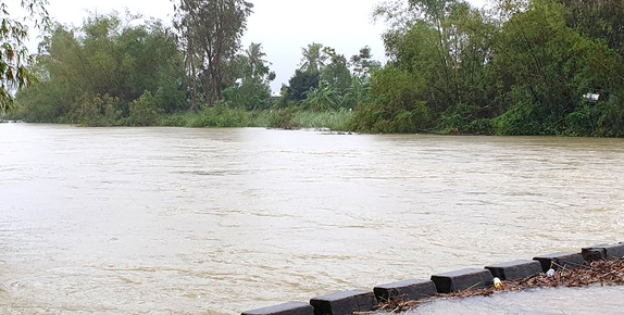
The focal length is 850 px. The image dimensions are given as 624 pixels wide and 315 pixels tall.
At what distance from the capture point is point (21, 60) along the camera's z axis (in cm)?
804

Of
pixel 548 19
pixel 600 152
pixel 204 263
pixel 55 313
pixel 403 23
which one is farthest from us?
pixel 403 23

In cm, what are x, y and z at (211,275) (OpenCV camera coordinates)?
(-70, 82, 589)

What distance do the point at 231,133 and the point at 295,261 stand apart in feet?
115

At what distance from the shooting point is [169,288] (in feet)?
17.8

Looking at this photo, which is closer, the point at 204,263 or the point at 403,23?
the point at 204,263

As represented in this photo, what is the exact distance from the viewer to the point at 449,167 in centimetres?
1649

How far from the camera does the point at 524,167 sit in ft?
53.7

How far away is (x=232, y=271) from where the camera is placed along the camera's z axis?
6.04m

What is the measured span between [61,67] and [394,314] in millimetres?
62995

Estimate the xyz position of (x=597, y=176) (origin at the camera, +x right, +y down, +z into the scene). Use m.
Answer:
(4.50, 0.29, 14.23)

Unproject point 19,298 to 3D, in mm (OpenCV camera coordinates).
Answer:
(-1807, 874, 5096)

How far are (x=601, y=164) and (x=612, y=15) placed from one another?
1652cm

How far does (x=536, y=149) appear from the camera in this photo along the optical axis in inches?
913

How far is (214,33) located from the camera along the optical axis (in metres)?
58.5

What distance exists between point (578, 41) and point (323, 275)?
26.5 m

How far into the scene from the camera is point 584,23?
32.0 meters

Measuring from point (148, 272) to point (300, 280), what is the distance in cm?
111

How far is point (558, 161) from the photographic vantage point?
1823cm

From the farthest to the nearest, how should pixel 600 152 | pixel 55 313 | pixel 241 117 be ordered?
pixel 241 117, pixel 600 152, pixel 55 313

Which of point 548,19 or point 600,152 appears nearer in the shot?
point 600,152

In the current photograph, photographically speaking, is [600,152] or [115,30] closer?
[600,152]

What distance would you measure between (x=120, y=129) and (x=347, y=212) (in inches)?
1623
